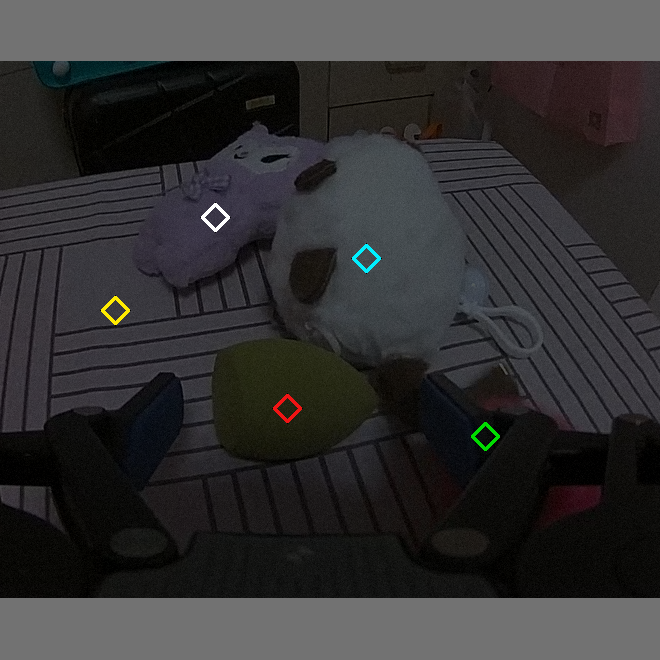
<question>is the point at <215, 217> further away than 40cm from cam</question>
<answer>No.</answer>
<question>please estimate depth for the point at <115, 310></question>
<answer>About 22.2cm from the camera.</answer>
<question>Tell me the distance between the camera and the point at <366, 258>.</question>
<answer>It's about 17.2cm away.</answer>
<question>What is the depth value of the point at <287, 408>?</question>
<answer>16.7cm or so.</answer>
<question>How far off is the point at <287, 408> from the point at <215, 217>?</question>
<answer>9.3cm or so.</answer>
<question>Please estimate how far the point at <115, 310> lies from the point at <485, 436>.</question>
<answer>The distance is about 17.0cm.</answer>
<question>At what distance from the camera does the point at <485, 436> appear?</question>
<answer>The point at <485, 436> sits about 10.9cm away.</answer>
